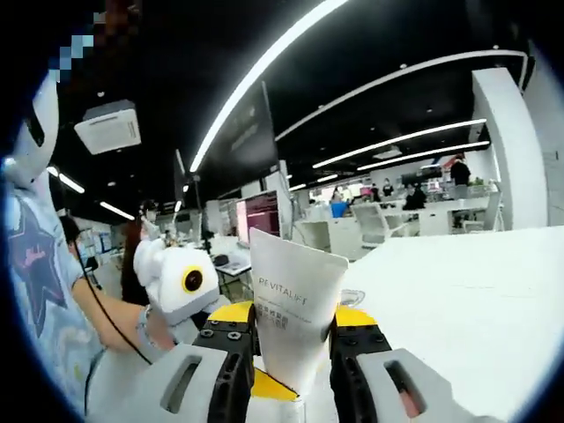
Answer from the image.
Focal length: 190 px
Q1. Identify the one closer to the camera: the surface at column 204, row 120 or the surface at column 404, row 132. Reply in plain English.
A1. Of the surface at column 204, row 120 and the surface at column 404, row 132, nearest the camera position is the surface at column 204, row 120.

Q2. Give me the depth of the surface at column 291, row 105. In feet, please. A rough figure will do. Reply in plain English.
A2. The surface at column 291, row 105 lies at roughly 9 feet from the camera.

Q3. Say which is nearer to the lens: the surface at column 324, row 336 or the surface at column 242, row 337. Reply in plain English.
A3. Out of the surface at column 324, row 336 and the surface at column 242, row 337, closest to the camera is the surface at column 242, row 337.

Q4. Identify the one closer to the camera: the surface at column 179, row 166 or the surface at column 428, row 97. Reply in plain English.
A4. Between the surface at column 179, row 166 and the surface at column 428, row 97, the one that comes first in depth is the surface at column 179, row 166.

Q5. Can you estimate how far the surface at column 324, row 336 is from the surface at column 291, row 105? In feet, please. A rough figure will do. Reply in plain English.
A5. Between the surface at column 291, row 105 and the surface at column 324, row 336, the distance is 11 feet.

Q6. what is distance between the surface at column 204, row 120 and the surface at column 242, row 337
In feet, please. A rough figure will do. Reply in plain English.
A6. The distance of the surface at column 204, row 120 from the surface at column 242, row 337 is about 10 feet.

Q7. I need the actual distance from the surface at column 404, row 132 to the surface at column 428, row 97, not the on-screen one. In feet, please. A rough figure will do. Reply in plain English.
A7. Measured in 3D, the distance from the surface at column 404, row 132 to the surface at column 428, row 97 is 5 feet.

